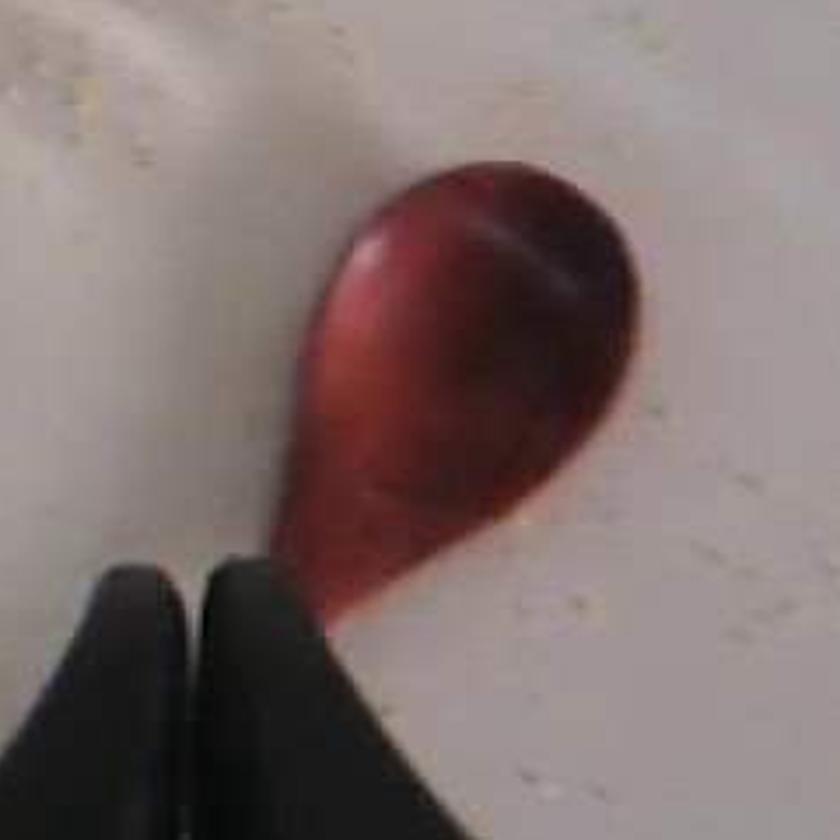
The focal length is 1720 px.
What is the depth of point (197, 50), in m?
0.277
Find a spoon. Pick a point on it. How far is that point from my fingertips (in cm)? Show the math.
Where the fingertips would meet: pixel (197, 693), depth ≈ 12.0 cm
Spoon: pixel (474, 334), depth ≈ 25.1 cm
Forward = object depth - fingertip depth = 25.1 - 12.0 = 13.1 cm
Right of the fingertips ≈ 4.0 cm
Down from the fingertips ≈ -1.7 cm
Distance = √(forward² + right² + down²) = √(13.1² + 4.0² + (-1.7)²) = 13.8 cm
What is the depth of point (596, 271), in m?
0.251
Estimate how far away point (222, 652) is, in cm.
10.2
